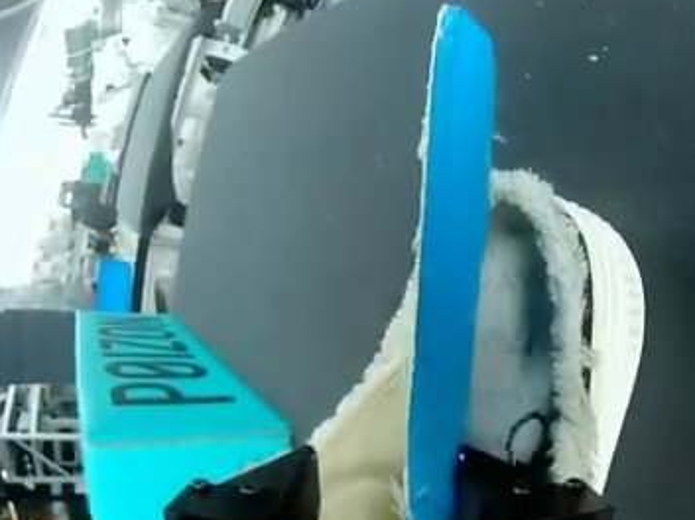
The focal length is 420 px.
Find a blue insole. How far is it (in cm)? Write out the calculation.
Location: (449, 314)
Opposite edges: (415, 309), (476, 313)
Apparent span = sqrt((476 - 415)**2 + (313 - 309)**2) = 61 px
Actual span ~ 1.3 cm
Distance from the camera = focal length * actual span / apparent span = 420 * 1.3 / 61 = 9.0 cm
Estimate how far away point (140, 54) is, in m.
3.43
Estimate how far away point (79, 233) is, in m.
4.13
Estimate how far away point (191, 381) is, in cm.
33.5
